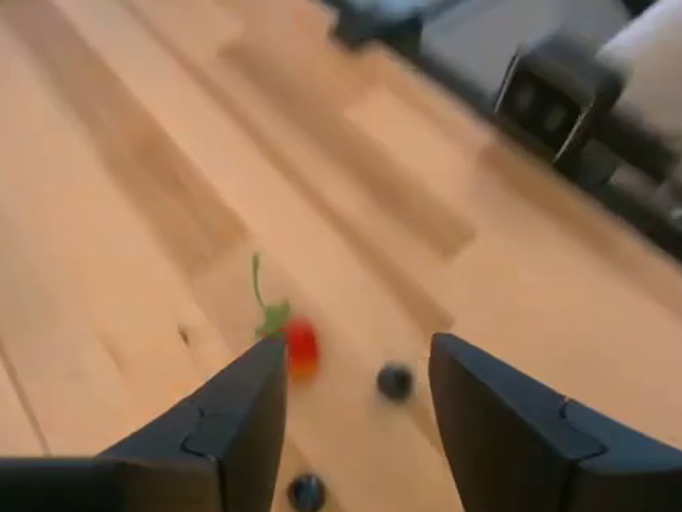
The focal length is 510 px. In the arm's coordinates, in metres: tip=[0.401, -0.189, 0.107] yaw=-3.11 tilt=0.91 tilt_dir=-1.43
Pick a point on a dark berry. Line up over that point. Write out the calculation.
Dark berry: at (394, 382)
Where the gripper would land: (385, 460)
Error right in the image ≈ 0.006 m
Error up in the image ≈ 0.029 m
Image right, in the arm's axes = (cos(yaw), sin(yaw)) = (cos(-3.11), sin(-3.11)) = (-1.000, -0.032)
Image up, in the arm's axes = (-sin(yaw), cos(yaw)) = (0.032, -1.000)
Move = error right × image right + error up × image up = 0.006 × (-1.000, -0.032) + 0.029 × (0.032, -1.000) = (-0.005, -0.029) m
New position = tip + move = (0.401, -0.189) + (-0.005, -0.029) = (0.396, -0.218) m
Distance to move = √((-0.005)² + (-0.029)²) = 0.029 m
Already lined up (within 0.02 m)? 0.029 ≥ 0.02, so no
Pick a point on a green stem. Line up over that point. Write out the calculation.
Green stem: at (272, 318)
Where the gripper would land: (385, 460)
Error right in the image ≈ -0.048 m
Error up in the image ≈ 0.064 m
Image right, in the arm's axes = (cos(yaw), sin(yaw)) = (cos(-3.11), sin(-3.11)) = (-1.000, -0.032)
Image up, in the arm's axes = (-sin(yaw), cos(yaw)) = (0.032, -1.000)
Move = error right × image right + error up × image up = -0.048 × (-1.000, -0.032) + 0.064 × (0.032, -1.000) = (0.050, -0.062) m
New position = tip + move = (0.401, -0.189) + (0.050, -0.062) = (0.451, -0.251) m
Distance to move = √(0.050² + (-0.062)²) = 0.080 m
Already lined up (within 0.02 m)? 0.080 ≥ 0.02, so no
